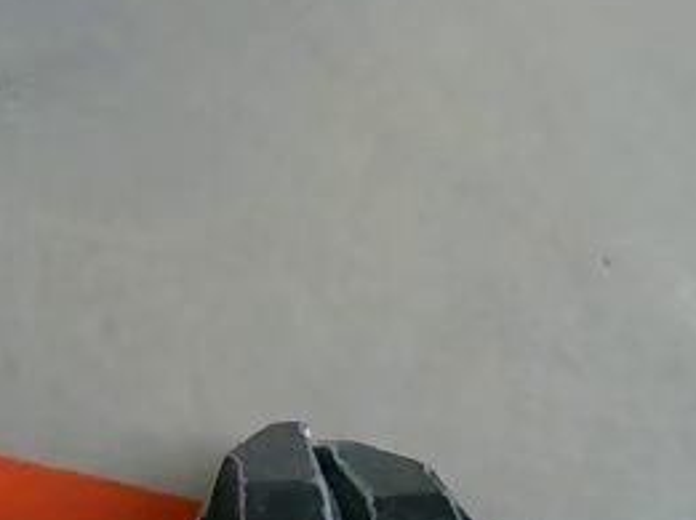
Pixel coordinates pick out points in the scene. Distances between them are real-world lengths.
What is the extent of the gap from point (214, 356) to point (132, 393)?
0.40 inches

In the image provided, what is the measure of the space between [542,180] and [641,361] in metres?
0.028

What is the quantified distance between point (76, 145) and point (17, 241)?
0.017m

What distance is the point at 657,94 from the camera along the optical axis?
0.481 ft

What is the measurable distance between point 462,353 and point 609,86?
0.050m

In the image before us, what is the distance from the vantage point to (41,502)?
9.4 centimetres

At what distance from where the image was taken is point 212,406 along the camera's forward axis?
0.110m

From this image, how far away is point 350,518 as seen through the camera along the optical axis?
0.075 meters

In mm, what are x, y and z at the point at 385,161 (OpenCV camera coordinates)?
(4, -12, 136)

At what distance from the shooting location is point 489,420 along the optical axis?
0.368 feet

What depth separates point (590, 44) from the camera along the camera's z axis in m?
0.153

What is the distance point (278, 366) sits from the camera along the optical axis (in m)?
0.115

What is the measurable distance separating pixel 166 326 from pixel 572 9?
8.0 centimetres

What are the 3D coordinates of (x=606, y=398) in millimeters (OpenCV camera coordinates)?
(28, 15, 115)

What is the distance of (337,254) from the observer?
0.125 metres

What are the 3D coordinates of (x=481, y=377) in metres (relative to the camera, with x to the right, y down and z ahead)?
(0.014, 0.013, 0.115)

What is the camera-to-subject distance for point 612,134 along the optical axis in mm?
141
